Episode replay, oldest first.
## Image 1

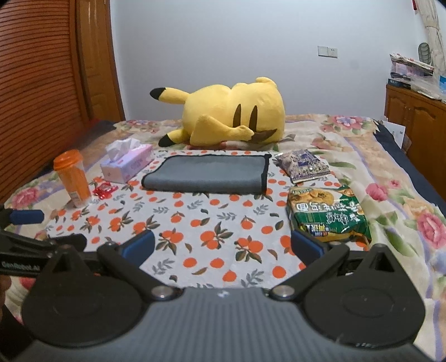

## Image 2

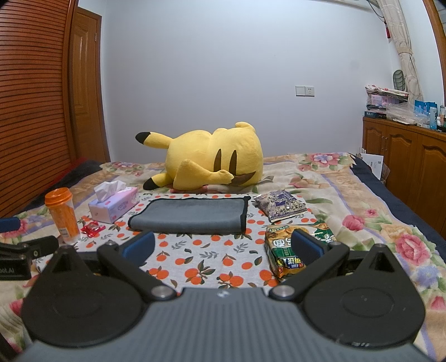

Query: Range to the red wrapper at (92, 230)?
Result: Roughly 19.0 inches from the viewpoint.
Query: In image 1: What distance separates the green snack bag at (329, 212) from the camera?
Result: About 12.6 inches from the camera.
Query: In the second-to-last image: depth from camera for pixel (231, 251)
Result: Close to 12.6 inches.
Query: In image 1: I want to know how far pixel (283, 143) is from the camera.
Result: The depth is 29.1 inches.
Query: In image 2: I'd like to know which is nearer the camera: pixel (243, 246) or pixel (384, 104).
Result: It's pixel (243, 246).
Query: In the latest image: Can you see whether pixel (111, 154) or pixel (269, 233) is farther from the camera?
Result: That's pixel (111, 154).
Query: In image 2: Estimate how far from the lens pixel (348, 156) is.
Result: Around 38.2 inches.
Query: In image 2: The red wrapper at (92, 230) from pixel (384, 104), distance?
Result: Close to 80.6 inches.
